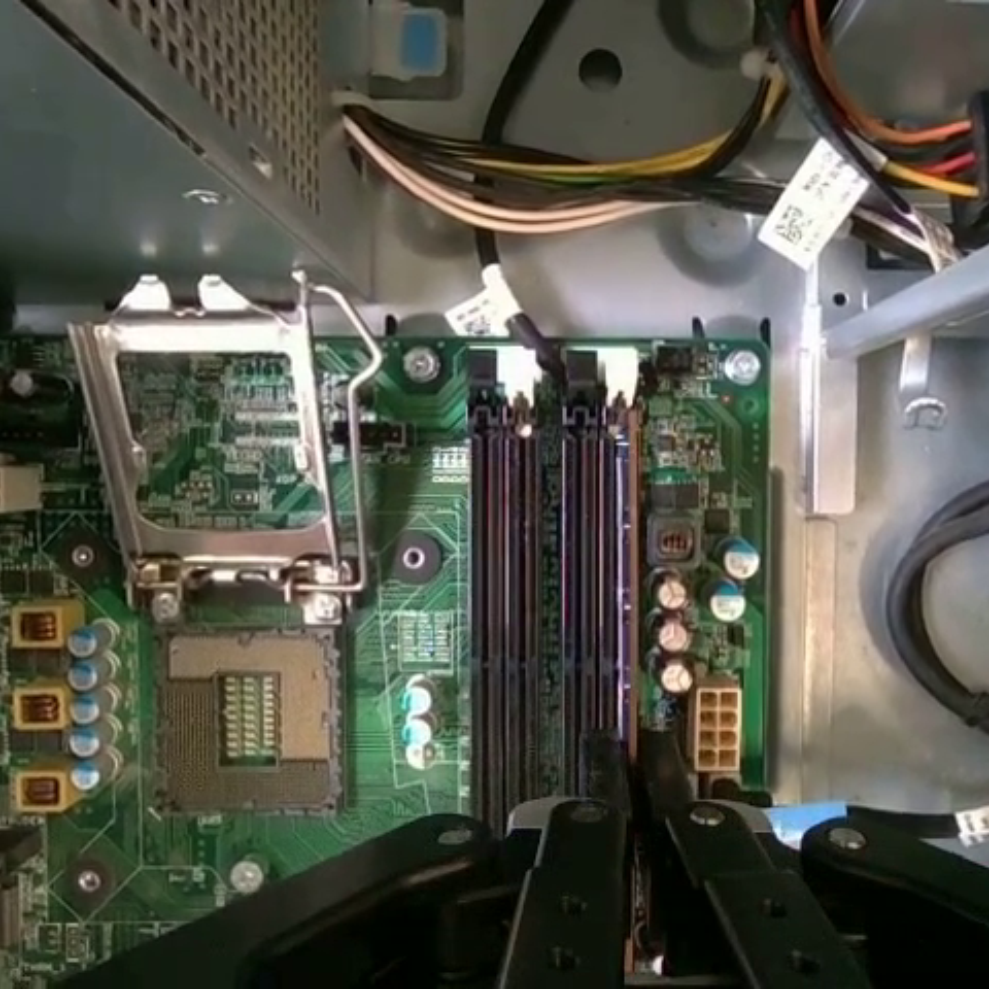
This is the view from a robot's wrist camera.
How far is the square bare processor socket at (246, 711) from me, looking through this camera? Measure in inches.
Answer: It's roughly 7.3 in from the lens.
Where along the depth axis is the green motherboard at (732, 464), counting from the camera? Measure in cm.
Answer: Around 18.6 cm.
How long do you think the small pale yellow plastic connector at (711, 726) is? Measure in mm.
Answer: Approximately 20 mm.
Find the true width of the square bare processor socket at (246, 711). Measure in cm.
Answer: 4.1 cm wide.
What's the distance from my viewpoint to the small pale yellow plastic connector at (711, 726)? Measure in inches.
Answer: That's 7.0 in.
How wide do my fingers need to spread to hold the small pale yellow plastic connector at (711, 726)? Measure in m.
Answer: Just about 0.011 m.
